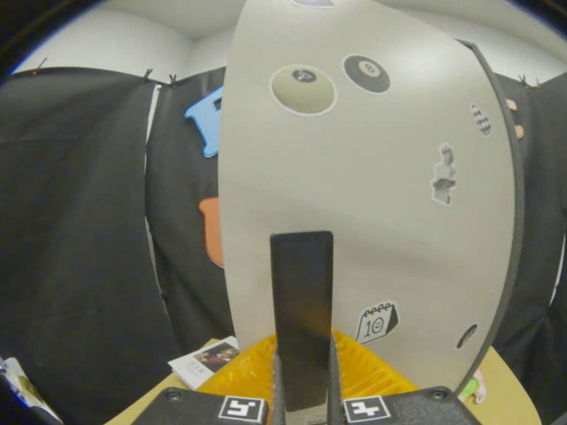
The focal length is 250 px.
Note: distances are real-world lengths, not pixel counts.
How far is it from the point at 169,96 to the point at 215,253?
958 mm

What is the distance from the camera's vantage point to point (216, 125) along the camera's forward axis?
98.0 centimetres

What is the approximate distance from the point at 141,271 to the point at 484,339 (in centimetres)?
114.4

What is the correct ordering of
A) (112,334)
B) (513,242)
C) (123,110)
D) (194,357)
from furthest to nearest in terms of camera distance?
(123,110)
(112,334)
(194,357)
(513,242)

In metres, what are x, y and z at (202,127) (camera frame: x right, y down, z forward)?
(-0.360, -0.440, 0.994)

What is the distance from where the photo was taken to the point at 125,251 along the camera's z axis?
85.8 cm

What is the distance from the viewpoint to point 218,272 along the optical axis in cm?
89.6

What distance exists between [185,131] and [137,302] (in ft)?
2.86

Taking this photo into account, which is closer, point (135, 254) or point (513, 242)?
point (513, 242)

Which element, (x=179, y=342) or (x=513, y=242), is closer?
(x=513, y=242)

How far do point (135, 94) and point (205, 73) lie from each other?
0.37 m

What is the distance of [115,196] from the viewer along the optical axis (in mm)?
857

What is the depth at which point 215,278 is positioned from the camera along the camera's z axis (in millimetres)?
899

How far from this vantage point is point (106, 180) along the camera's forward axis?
82.8 cm

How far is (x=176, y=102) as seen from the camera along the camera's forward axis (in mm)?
1036

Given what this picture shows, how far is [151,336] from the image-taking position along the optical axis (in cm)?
85.6

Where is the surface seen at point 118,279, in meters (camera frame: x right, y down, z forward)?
(-0.688, 0.282, 0.810)

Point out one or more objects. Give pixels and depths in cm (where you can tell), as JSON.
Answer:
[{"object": "tan wooden tabletop", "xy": [512, 408]}, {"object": "printed paper leaflet", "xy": [207, 360], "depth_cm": 56.4}]
